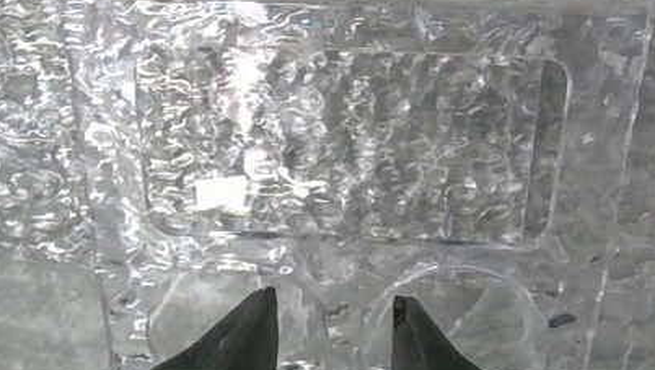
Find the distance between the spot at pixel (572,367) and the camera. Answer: Roughly 0.237 m
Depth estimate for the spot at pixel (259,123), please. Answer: Roughly 0.215 m
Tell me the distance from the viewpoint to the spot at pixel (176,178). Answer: Roughly 0.224 m
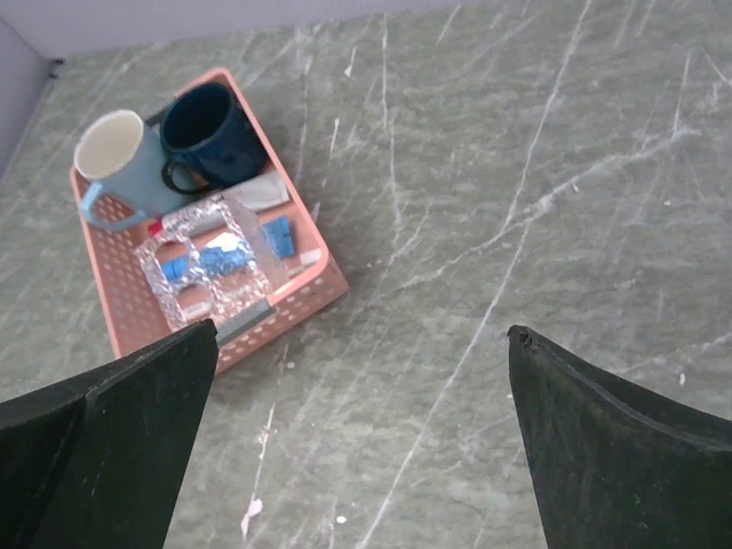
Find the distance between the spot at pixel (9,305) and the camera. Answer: Roughly 0.620 m
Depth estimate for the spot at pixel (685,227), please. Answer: Roughly 0.413 m
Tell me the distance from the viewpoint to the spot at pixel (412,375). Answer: Roughly 0.436 m
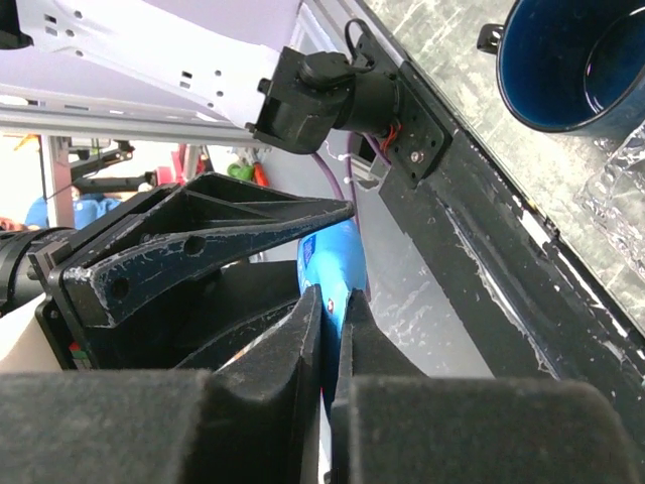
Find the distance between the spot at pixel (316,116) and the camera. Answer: Roughly 0.394 m
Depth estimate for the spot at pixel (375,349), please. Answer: Roughly 0.089 m
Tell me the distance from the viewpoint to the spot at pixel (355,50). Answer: Roughly 0.508 m
